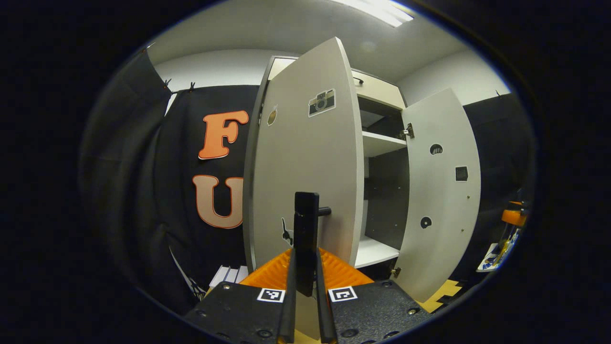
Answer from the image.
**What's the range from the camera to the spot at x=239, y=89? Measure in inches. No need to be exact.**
Looks like 21 inches.

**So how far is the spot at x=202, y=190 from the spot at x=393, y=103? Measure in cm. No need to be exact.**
roughly 69 centimetres

